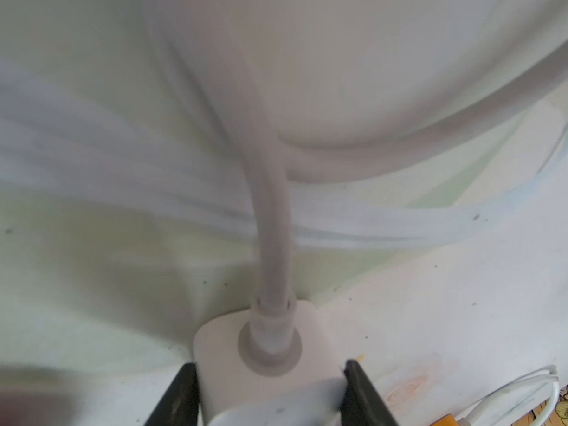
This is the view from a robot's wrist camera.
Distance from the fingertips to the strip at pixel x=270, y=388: 0.016 metres.
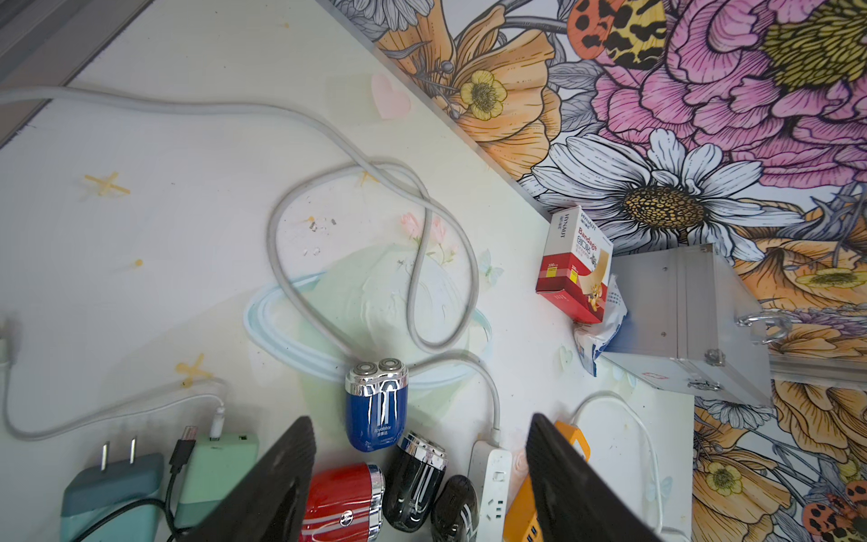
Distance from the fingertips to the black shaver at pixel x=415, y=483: 0.226 metres.
